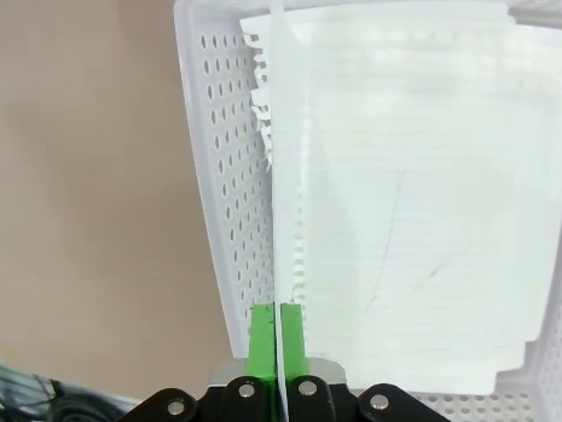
Which is more close to camera, the sheets at [426, 185] or the basket at [214, 173]?

The basket.

At what distance from the camera does the spot at [519, 75] appear? Round it.

~8 inches.

distance from camera to the spot at [490, 177]? Round it.

~9 inches.

What depth would a depth sensor at the camera report for the spot at [560, 136]? Round it.

~9 inches.

Can you tell how far the spot at [96, 238] is from the camera? Round it.

~13 inches.

So how far away from us is the spot at [42, 351] in this picture? Round it.

~16 inches.

Find the depth of the spot at [96, 330]. Round it.

~14 inches.

What's the z-distance of the spot at [241, 120] from the camera? Round it.

~9 inches.

